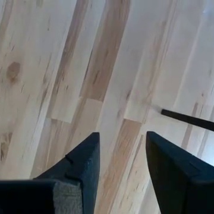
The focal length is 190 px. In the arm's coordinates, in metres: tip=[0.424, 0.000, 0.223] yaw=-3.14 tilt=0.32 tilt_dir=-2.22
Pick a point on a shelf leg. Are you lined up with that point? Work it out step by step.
Shelf leg: at (204, 123)
Where the gripper would land: (85, 104)
Gap right in the image ≈ 0.143 m
Gap up in the image ≈ -0.016 m
Image right, in the arm's axes = (cos(yaw), sin(yaw)) = (cos(-3.14), sin(-3.14)) = (-1.000, -0.002)
Image up, in the arm's axes = (-sin(yaw), cos(yaw)) = (0.002, -1.000)
Move = gap right × image right + gap up × image up = 0.143 × (-1.000, -0.002) + (-0.016) × (0.002, -1.000) = (-0.143, 0.016) m
New position = tip + move = (0.424, 0.000) + (-0.143, 0.016) = (0.281, 0.016) m
Distance to move = √((-0.143)² + 0.016²) = 0.144 m
Lined up (within 0.02 m)? 0.144 ≥ 0.02, so no
